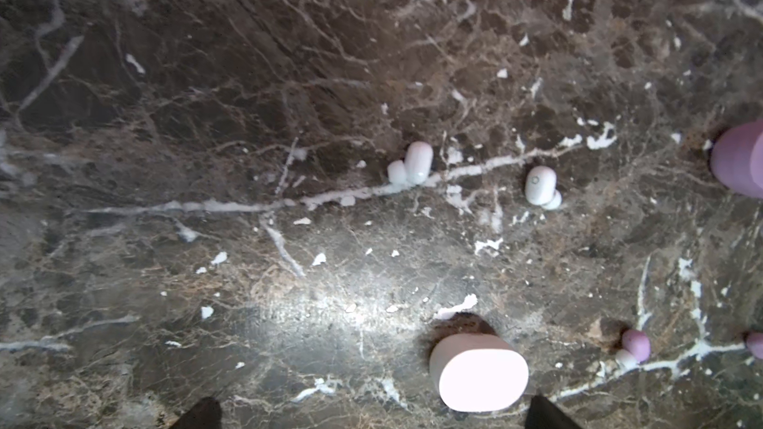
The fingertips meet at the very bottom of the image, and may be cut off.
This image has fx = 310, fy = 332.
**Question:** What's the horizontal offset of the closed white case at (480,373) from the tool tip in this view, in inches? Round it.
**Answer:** 3 in to the right

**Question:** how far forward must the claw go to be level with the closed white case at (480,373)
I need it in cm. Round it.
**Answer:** Approx. 7 cm

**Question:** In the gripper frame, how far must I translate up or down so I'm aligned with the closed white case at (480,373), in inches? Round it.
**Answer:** 3 in down

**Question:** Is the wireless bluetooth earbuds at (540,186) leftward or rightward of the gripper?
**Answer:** Right

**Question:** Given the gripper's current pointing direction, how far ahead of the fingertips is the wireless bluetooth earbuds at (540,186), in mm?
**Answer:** Approx. 114 mm

